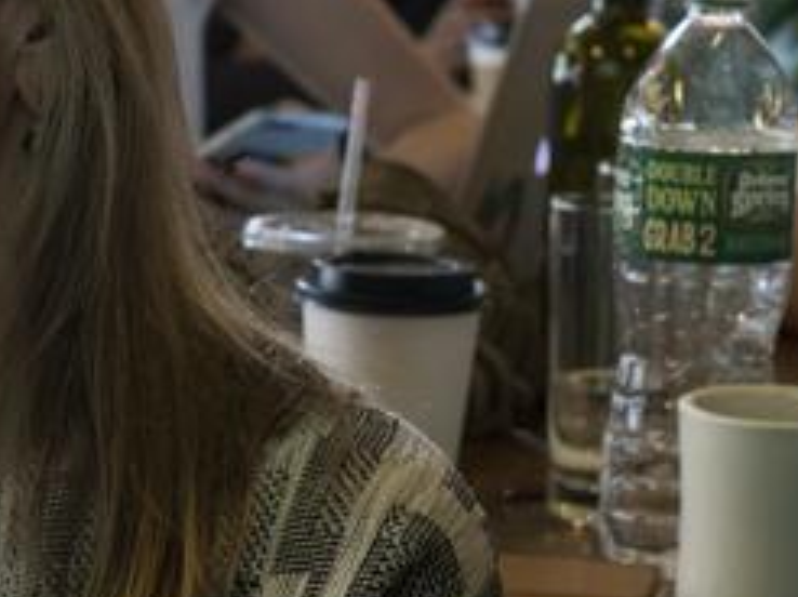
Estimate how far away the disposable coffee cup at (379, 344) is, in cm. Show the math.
Edges: (448, 256), (448, 459)
Actual size: about 9.0 cm
Size in the image = 459 - 256 = 203 px
Focal length: about 5760 px
Distance from the camera = focal length * actual size / size in the image = 5760 * 9.0 / 203 = 255.4 cm
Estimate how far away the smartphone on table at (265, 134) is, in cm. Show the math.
Edges: (207, 136), (345, 136)
Actual size: about 7.5 cm
Size in the image = 345 - 207 = 138 px
Distance from the camera = focal length * actual size / size in the image = 5760 * 7.5 / 138 = 313.0 cm
